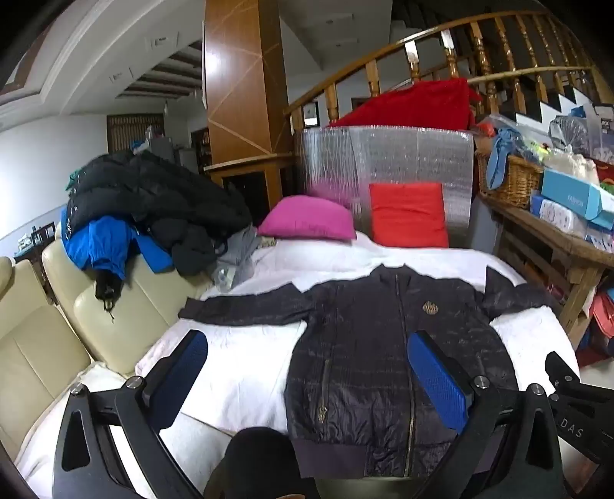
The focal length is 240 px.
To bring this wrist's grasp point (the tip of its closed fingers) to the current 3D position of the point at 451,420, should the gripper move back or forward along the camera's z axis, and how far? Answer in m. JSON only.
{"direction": "back", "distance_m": 0.072}

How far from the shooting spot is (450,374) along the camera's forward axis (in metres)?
0.070

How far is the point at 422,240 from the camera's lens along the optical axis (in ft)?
3.322

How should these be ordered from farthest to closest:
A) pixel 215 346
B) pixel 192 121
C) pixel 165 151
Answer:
1. pixel 192 121
2. pixel 165 151
3. pixel 215 346

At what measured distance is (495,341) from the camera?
1.301 ft

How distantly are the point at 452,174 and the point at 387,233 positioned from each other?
1.723 feet

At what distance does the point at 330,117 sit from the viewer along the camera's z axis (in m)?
1.158

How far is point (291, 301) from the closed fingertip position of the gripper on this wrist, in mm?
504

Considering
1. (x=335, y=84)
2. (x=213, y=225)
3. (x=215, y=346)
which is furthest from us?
(x=335, y=84)

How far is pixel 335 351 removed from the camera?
47.5cm

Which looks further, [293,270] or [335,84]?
[335,84]

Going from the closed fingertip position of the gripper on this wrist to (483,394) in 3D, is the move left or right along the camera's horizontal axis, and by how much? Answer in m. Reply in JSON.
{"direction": "right", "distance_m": 0.061}

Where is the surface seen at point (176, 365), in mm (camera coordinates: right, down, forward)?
(-54, 42, 78)

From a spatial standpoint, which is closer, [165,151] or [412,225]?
[412,225]

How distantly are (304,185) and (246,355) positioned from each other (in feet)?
3.385

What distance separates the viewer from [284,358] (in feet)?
1.666

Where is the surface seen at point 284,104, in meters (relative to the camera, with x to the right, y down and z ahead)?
(-0.145, -0.935, 1.158)

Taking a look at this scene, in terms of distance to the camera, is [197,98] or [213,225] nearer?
[213,225]

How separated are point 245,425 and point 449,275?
30.87 inches

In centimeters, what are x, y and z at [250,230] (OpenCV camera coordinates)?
(-24.9, -14.0, 97.7)

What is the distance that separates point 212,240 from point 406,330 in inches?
28.69

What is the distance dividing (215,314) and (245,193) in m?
0.735

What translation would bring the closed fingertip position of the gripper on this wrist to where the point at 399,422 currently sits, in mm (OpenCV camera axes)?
(156, 241, 184)

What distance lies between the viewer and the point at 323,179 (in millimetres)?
1256

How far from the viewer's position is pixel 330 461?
0.935 ft

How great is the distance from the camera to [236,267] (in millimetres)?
862

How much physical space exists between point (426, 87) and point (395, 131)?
1.142 ft
